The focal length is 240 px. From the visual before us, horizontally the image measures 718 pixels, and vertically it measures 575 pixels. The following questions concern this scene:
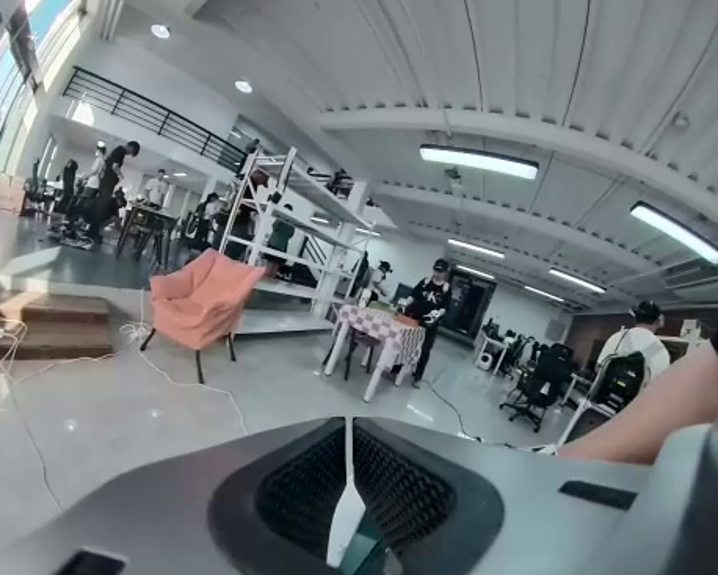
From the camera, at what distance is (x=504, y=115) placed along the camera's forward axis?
165.8 cm

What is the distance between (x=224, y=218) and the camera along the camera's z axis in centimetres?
244.3

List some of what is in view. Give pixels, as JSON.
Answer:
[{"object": "pink armchair", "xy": [204, 298]}]

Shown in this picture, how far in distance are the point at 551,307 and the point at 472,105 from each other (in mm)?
4616

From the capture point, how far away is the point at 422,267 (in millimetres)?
4994

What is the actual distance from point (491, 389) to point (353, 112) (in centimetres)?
462.5

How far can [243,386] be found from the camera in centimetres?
160.7

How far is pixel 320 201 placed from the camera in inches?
118.03

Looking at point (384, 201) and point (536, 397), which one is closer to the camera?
point (536, 397)

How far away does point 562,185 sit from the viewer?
216.4 centimetres

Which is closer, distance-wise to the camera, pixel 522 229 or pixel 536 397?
pixel 536 397

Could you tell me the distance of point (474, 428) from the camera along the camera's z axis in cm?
211.6

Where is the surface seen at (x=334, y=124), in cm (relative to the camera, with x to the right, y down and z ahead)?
(-28.0, -195.4, 252.0)

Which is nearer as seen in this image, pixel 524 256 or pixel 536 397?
pixel 536 397

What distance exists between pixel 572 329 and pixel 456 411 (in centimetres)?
394.8

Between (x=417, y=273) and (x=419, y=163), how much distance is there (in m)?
2.422

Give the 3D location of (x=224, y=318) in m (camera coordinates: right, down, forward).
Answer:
(-0.960, 0.219, 1.544)

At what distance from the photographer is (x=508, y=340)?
4.709m
